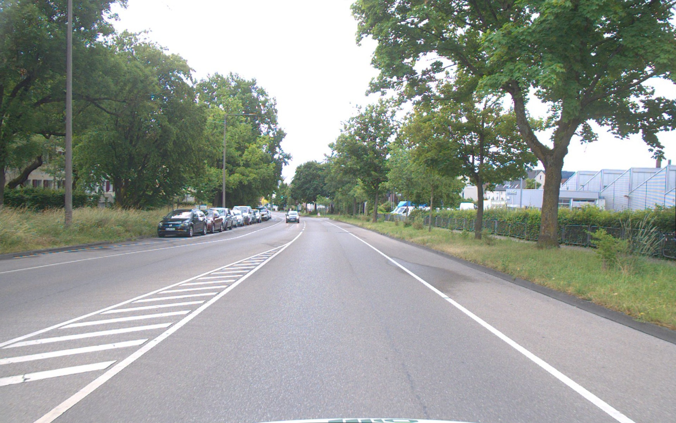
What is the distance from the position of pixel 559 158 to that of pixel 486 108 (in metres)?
10.3

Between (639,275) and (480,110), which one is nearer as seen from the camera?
(639,275)

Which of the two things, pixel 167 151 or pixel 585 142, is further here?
pixel 167 151

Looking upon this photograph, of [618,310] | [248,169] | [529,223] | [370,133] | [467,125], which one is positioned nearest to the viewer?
[618,310]

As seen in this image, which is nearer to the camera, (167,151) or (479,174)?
(479,174)

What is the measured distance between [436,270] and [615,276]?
15.7ft

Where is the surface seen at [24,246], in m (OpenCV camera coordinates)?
(-10.74, 1.22, 19.13)

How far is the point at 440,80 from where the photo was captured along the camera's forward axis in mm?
23763

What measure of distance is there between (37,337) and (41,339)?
0.19 meters

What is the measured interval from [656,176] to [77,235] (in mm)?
75484

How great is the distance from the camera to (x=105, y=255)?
19.1m

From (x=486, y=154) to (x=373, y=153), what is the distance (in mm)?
29206

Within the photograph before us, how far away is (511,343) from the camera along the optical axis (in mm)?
6886

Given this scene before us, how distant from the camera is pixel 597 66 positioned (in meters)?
14.8

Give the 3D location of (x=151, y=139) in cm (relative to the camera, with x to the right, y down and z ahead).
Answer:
(-1412, -481, 4176)

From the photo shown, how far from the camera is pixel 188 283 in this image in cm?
1209

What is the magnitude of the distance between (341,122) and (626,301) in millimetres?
51431

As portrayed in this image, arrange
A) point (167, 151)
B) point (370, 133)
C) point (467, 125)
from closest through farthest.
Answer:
1. point (467, 125)
2. point (167, 151)
3. point (370, 133)

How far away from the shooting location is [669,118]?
15.0m

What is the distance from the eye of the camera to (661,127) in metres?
14.6

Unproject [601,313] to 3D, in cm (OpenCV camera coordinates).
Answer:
(400, 156, 880)

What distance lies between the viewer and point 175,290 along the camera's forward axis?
36.2 ft

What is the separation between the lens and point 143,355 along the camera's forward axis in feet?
20.1
